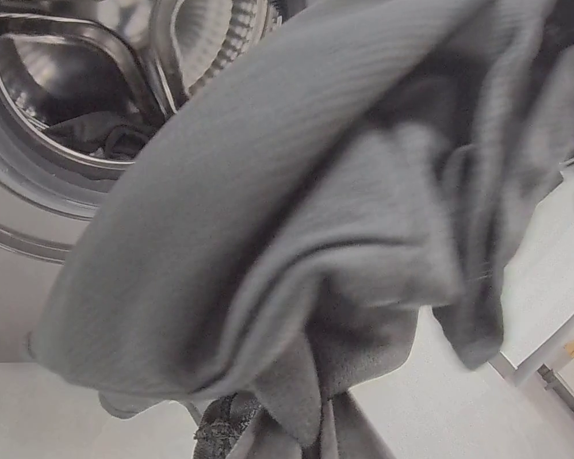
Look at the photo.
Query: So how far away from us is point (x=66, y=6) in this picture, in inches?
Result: about 12.2 in
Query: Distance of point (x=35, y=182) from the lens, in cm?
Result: about 21.7 cm
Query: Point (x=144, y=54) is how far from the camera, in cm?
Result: about 42.3 cm
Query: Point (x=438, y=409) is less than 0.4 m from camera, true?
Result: no
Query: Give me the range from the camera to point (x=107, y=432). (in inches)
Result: about 13.8 in
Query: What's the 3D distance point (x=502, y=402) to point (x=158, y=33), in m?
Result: about 1.791 m
